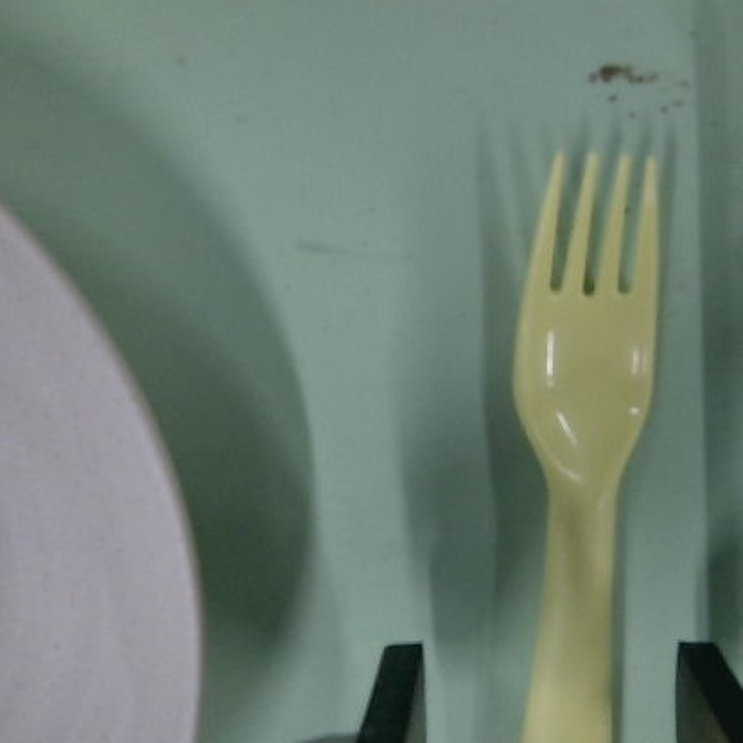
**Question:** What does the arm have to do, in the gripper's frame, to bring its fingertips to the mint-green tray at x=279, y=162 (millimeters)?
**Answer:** 49 mm to the left, 100 mm up and 2 mm back.

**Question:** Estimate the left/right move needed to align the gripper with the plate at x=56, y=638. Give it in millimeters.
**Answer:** 96 mm to the left.

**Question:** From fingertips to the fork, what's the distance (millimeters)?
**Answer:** Roughly 70 mm.

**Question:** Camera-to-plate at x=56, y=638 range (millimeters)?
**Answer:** Roughly 163 mm.

